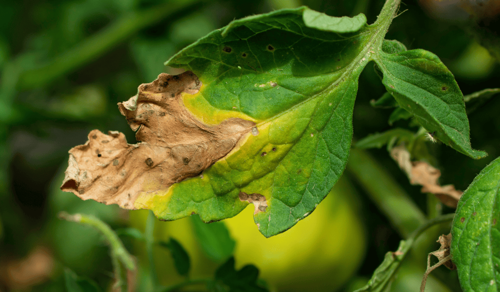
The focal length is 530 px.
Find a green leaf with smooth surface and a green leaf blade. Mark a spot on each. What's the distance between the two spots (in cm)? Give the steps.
Green leaf with smooth surface: at (429, 95), depth ≈ 10.3 cm
Green leaf blade: at (279, 114), depth ≈ 10.9 cm
Difference across the image ≈ 2.9 cm
Depth difference = 10.9 − 10.3 = 0.6 cm
Distance = √(difference across the image² + depth difference²) = √(2.9² + 0.6²) = 3.0 cm
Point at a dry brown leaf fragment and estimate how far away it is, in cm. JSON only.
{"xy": [155, 147], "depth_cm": 11.0}
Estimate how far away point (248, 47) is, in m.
0.105
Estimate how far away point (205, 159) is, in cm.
10.9
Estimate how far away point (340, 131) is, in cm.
10.8
